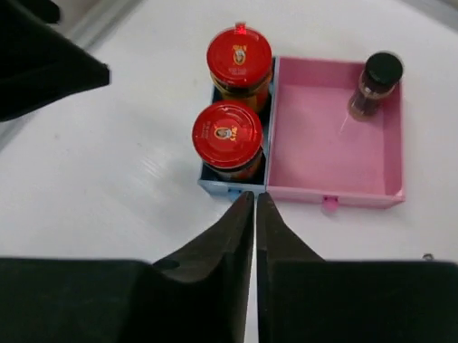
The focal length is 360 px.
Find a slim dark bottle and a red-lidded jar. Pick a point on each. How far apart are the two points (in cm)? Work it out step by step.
Slim dark bottle: at (382, 73), depth: about 37.8 cm
Red-lidded jar: at (239, 55), depth: about 35.3 cm
Gap across the image: about 15.1 cm
Depth gap = 37.8 - 35.3 = 2.5 cm
Straight-line distance = sqrt(gap across the image^2 + depth gap^2) = sqrt(15.1^2 + 2.5^2) = 15.3 cm
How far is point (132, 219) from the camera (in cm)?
44.5
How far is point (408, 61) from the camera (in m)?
0.503
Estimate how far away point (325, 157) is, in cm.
46.1
